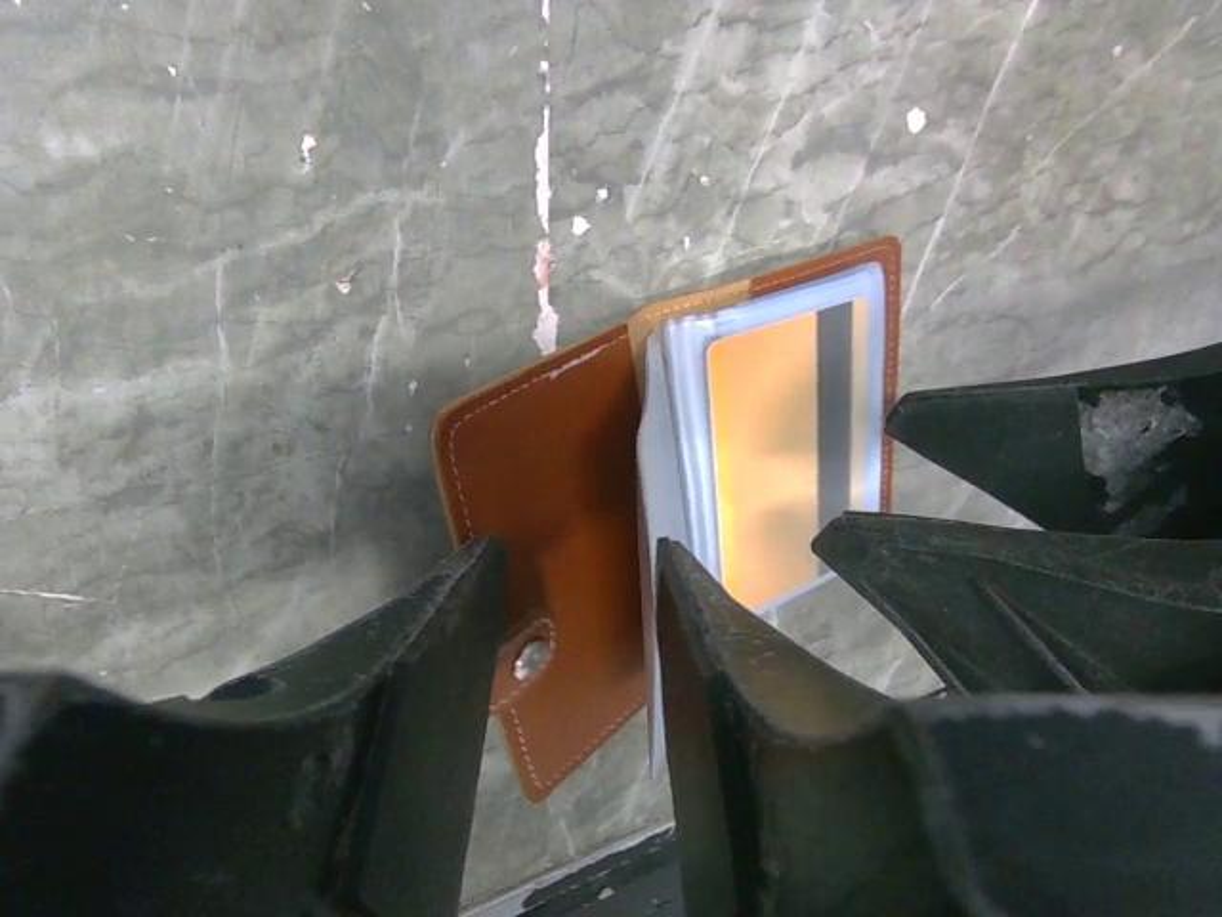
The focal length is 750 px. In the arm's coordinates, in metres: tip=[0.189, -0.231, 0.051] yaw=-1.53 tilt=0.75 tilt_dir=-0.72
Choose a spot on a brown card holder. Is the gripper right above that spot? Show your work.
Brown card holder: at (537, 449)
Spot straight below the gripper: (549, 509)
Gap right in the picture ~ -0.002 m
Gap up in the picture ~ 0.014 m
Picture right, in the arm's axes = (cos(yaw), sin(yaw)) = (cos(-1.53), sin(-1.53)) = (0.041, -0.999)
Picture up, in the arm's axes = (-sin(yaw), cos(yaw)) = (0.999, 0.041)
Move = gap right * picture right + gap up * picture up = -0.002 * (0.041, -0.999) + 0.014 * (0.999, 0.041) = (0.014, 0.003) m
Target = tip + move = (0.189, -0.231) + (0.014, 0.003) = (0.203, -0.228) m
Distance to move = sqrt(0.014**2 + 0.003**2) = 0.014 m
Lined up (within 0.02 m)? 0.014 < 0.02, so yes
